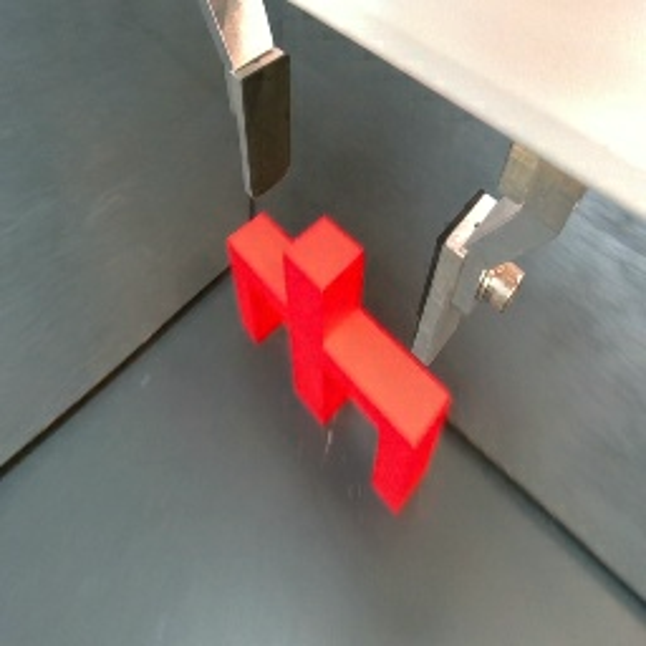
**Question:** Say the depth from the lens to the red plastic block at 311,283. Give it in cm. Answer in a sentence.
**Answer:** Its depth is about 19.7 cm.

